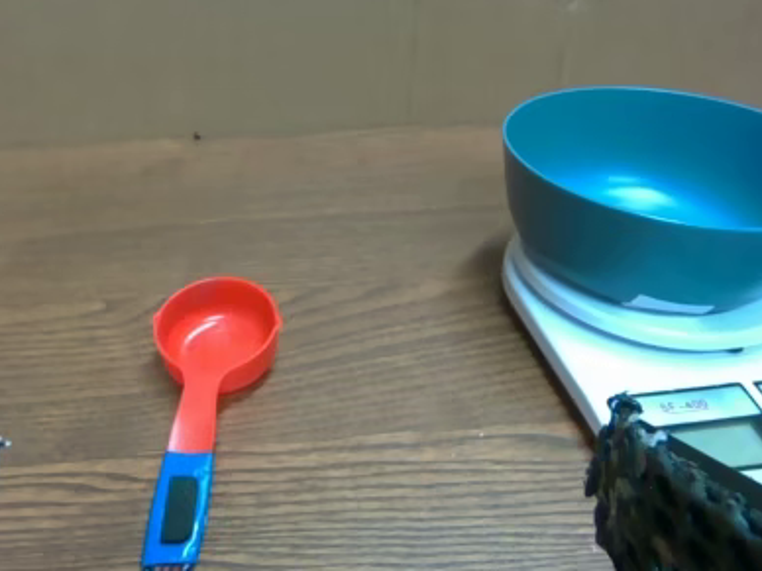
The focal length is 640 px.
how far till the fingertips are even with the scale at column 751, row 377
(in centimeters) 16.4
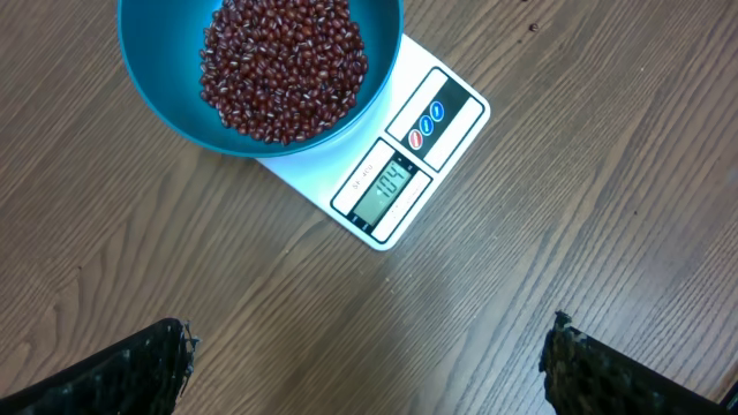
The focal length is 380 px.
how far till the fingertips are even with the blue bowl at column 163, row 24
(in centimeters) 20.6
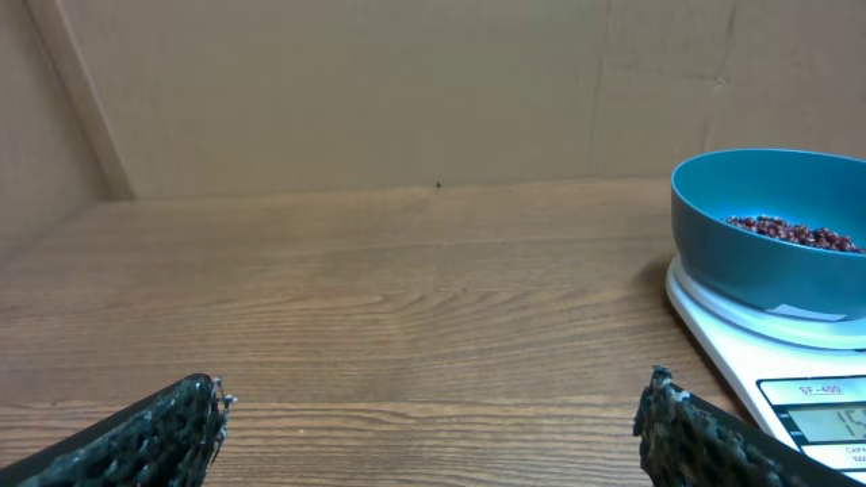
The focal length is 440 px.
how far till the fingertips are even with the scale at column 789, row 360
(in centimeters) 14.6
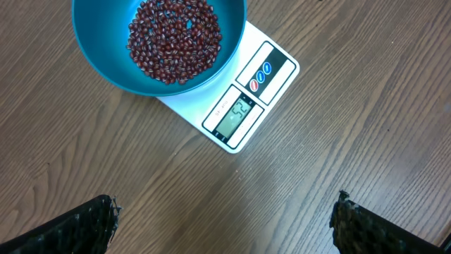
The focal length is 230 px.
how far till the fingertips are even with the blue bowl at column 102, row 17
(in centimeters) 20.9
